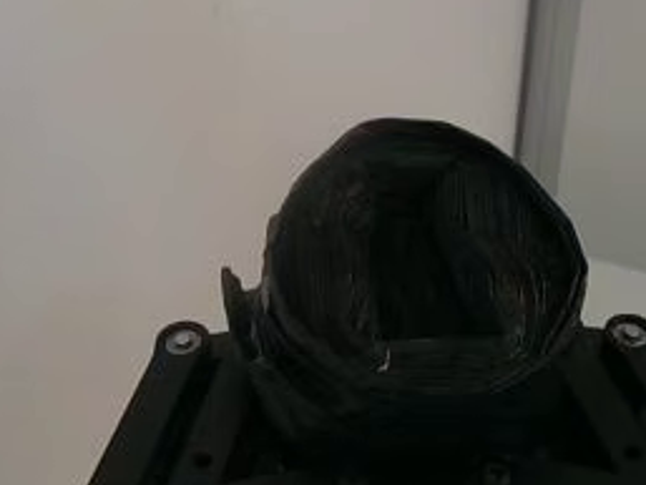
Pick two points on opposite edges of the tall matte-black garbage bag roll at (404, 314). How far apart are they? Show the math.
Physical span ~ 4.7 cm
Endpoints: (404, 121), (404, 448)
Span in pixels = 448 - 121 = 327 px
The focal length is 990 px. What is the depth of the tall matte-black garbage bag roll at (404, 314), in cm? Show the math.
Distance from the camera = focal length * physical span / span in pixels = 990 * 4.7 / 327 = 14.2 cm
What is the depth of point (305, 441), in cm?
13.6
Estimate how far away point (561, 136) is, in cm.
105.1
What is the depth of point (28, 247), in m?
0.314
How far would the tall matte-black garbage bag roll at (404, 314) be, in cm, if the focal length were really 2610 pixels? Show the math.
Distance from the camera = focal length * physical span / span in pixels = 2610 * 4.7 / 327 = 37.5 cm
